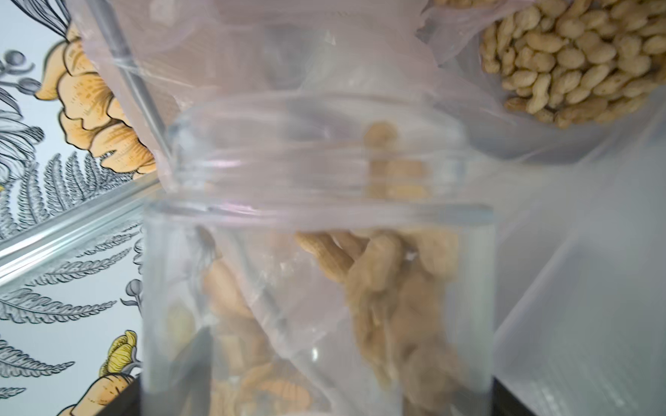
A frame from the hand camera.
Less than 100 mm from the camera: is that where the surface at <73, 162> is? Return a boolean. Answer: False
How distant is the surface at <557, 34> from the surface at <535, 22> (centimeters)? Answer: Just about 1.9 cm.
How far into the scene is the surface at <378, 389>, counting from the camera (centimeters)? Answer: The camera is 6.7 cm from the surface at <378, 389>.
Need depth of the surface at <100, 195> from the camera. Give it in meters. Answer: Around 0.330 m.
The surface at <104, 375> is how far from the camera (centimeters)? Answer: About 28.2 cm from the camera.
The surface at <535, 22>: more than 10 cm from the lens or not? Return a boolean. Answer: True
